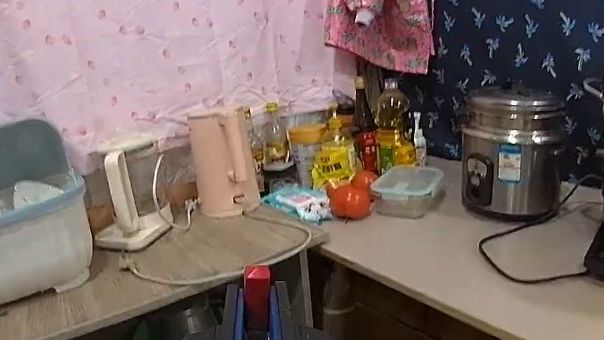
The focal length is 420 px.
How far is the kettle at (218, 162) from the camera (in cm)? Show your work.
Physical size ≈ 14.1 cm
Edge pixels: (194, 167), (252, 157)
Size in pixels = √((252 - 194)² + (167 - 157)²) = 59 px
Depth = focal length × physical size / size in pixels = 420 × 14.1 / 59 = 100.4 cm
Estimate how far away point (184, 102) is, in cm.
102.1
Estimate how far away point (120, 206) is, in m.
0.82
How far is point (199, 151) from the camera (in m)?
0.95
